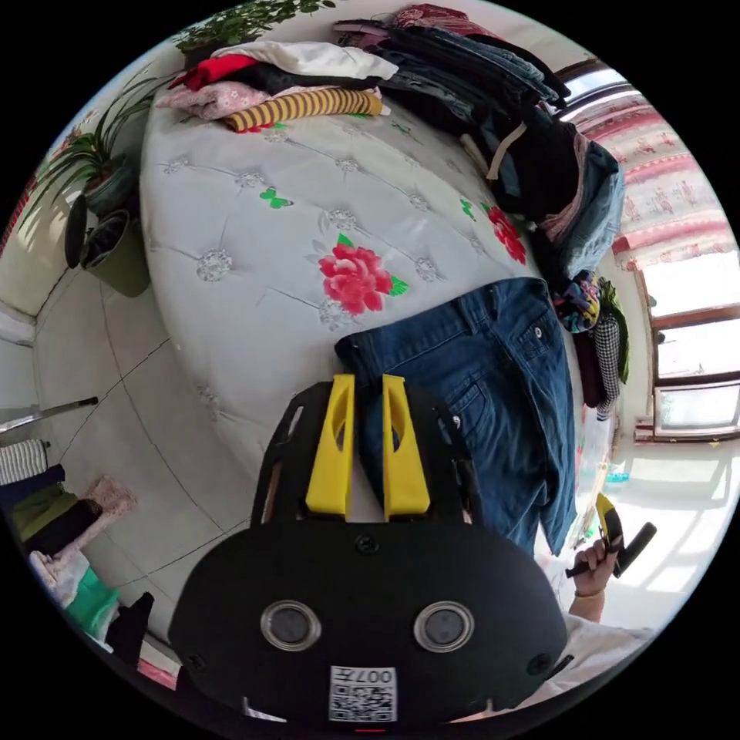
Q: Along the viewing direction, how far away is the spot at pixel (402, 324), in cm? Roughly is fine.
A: 20 centimetres
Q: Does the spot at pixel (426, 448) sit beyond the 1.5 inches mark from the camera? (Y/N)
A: Y
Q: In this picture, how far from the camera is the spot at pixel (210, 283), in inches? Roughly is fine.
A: 5 inches
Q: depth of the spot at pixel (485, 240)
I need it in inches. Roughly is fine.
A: 11 inches
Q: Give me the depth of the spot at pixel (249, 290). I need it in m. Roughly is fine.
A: 0.15 metres
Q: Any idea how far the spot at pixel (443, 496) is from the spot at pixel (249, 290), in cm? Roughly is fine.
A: 18 centimetres
